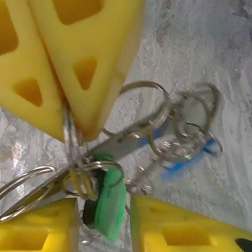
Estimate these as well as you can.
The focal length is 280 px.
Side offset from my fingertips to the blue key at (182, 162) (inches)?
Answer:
Right: 2.5 in
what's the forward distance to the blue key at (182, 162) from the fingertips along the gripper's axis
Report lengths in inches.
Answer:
4.4 in
